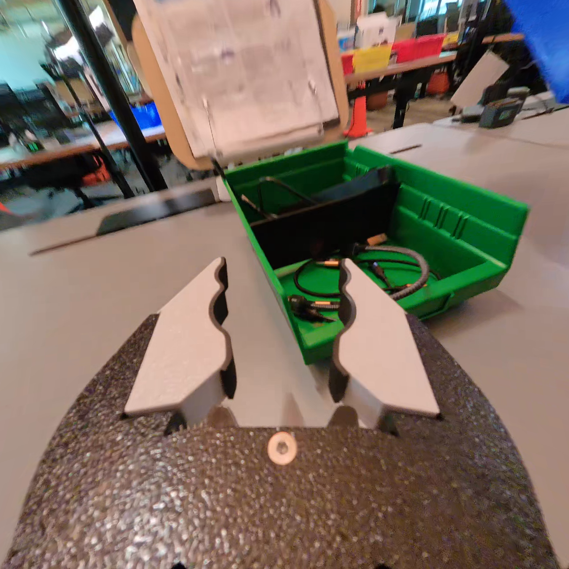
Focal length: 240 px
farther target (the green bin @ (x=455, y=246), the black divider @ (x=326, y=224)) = black divider
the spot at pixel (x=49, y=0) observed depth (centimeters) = 388.5
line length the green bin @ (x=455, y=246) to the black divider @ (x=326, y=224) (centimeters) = 14.0
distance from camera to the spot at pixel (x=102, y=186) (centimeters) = 303.1
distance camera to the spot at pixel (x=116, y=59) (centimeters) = 445.3
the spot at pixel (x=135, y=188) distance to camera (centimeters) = 273.2
